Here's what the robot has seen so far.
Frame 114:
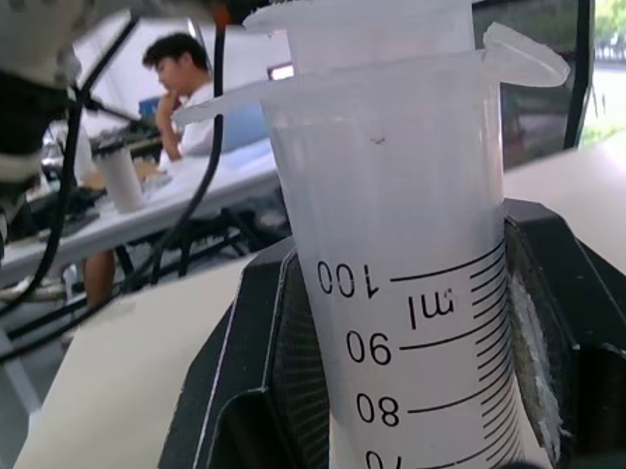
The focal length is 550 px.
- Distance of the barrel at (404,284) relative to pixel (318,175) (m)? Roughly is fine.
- It's about 0.02 meters.
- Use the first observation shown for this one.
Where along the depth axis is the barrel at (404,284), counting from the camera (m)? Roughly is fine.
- The camera is 0.08 meters from the barrel at (404,284).
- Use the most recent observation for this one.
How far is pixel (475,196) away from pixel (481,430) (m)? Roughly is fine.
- I'd say 0.04 meters.
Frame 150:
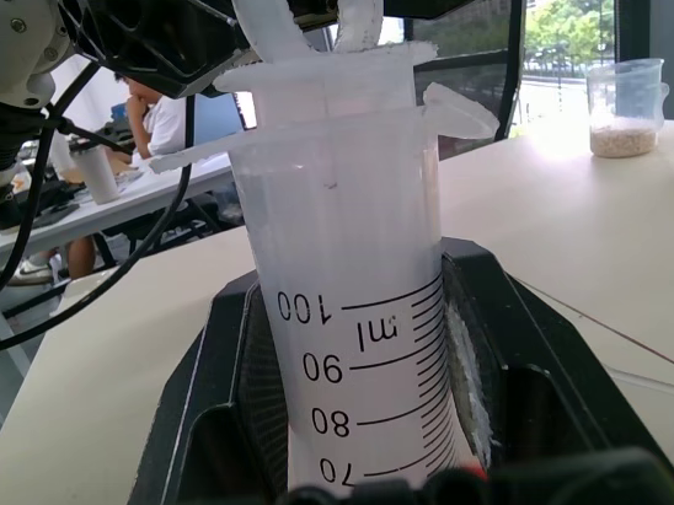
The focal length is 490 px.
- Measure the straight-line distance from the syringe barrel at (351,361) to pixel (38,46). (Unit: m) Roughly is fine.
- My estimate is 0.20 meters.
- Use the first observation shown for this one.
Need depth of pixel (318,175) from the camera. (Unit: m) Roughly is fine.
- 0.08 meters or so.
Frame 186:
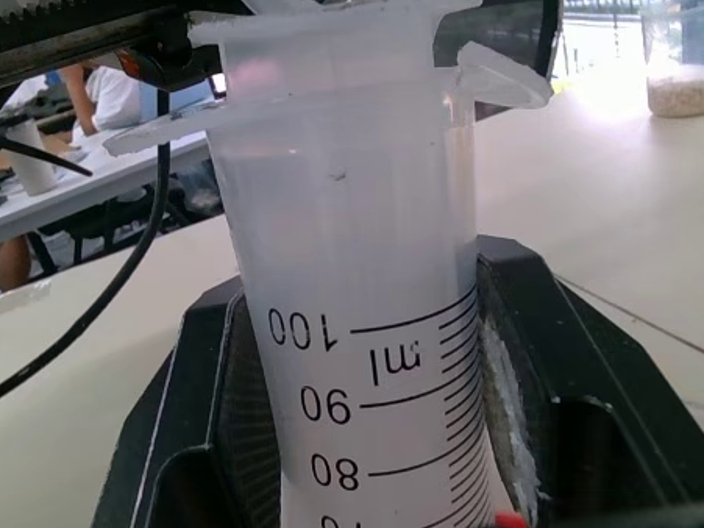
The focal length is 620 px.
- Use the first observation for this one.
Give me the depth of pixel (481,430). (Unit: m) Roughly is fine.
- It's roughly 0.08 meters from the lens.
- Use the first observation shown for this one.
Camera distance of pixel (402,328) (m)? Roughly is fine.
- It's 0.08 meters away.
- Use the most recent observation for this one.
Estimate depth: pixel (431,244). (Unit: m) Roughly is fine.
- 0.07 meters.
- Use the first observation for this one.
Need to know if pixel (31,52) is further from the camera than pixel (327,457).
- yes
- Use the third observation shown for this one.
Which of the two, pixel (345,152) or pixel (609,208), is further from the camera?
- Pixel (609,208) is further away.
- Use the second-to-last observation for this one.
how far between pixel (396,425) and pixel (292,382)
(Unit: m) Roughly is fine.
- Estimated: 0.02 meters.
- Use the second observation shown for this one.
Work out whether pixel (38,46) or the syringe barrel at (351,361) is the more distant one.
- Pixel (38,46) is further away.
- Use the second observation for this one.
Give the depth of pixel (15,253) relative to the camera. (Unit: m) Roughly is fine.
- I'd estimate 0.25 meters.
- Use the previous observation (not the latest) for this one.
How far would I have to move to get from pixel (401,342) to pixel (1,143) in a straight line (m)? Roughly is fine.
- Best guess: 0.23 meters.
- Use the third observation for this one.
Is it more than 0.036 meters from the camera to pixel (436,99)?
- yes
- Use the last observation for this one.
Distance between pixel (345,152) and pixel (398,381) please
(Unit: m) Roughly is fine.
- roughly 0.03 meters
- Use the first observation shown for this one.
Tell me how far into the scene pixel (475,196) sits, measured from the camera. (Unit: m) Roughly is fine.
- Estimated at 0.08 meters.
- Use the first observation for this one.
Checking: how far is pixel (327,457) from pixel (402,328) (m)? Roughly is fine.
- About 0.02 meters, straight-line.
